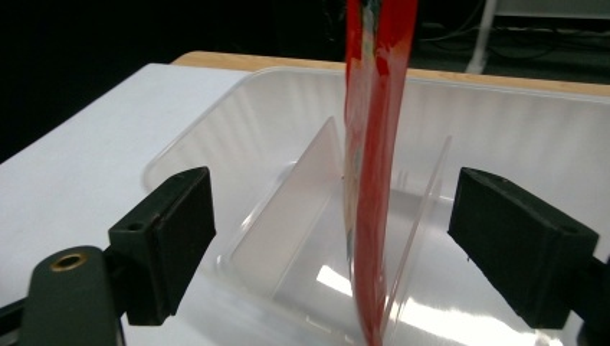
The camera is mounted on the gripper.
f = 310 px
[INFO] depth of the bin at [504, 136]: 7 inches
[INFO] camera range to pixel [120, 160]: 13 inches
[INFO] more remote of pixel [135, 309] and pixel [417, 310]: pixel [417, 310]
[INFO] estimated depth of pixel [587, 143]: 6 inches
